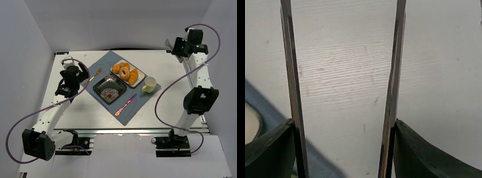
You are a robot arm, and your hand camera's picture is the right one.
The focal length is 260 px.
**Question:** From where this photo was taken, how far away is pixel (293, 41) in centimeters?
**Answer:** 41.2 cm

**Question:** Please report the distance between the lens and pixel (329, 165). I need it in centimeters.
**Answer:** 39.0 cm

**Question:** Measure pixel (366, 169) to pixel (419, 53), straight line. I need it in centimeters.
**Answer:** 19.1 cm

**Question:** What's the depth to pixel (310, 120) in centimeters?
**Answer:** 40.7 cm

